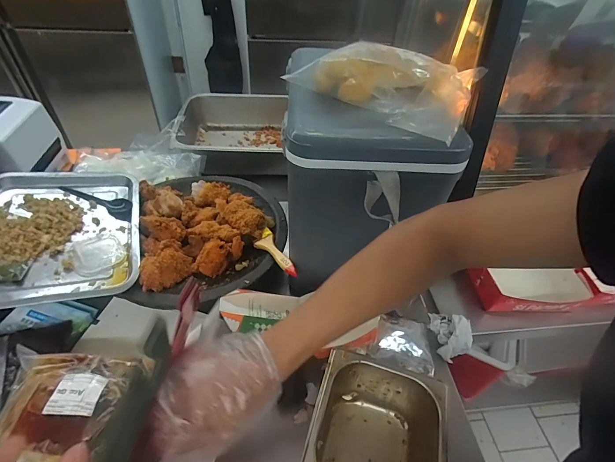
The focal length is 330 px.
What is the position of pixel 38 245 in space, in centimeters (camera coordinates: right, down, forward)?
(-44.8, 2.5, 55.7)

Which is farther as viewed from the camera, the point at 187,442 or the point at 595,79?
the point at 595,79

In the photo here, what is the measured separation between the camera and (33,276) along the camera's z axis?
0.529 meters

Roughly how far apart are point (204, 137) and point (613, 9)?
92.8cm

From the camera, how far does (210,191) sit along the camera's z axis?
0.724 metres

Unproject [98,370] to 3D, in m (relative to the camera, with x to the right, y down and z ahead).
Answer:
(-0.291, 0.195, 0.465)

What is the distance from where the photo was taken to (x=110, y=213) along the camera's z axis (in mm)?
645

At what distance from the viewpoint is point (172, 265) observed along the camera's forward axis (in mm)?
579

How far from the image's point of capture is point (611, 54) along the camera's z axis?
0.522 m

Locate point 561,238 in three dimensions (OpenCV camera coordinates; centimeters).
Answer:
(20.7, 0.6, 27.2)

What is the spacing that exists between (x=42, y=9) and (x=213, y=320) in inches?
71.84

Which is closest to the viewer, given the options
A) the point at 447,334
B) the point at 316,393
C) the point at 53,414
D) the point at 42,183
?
the point at 53,414

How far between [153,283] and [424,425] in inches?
17.95

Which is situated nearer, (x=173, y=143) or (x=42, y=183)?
(x=42, y=183)

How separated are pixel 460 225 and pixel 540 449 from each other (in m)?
1.385

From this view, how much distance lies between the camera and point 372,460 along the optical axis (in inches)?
18.34

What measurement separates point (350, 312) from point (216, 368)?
143 millimetres

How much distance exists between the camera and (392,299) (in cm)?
35.4

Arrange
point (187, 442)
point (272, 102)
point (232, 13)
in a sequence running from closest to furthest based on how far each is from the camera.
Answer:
point (187, 442) < point (272, 102) < point (232, 13)

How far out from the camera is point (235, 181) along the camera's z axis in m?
0.766

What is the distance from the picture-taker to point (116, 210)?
65.0 centimetres

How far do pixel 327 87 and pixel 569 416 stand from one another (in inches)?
61.83

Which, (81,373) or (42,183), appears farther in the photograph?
(42,183)
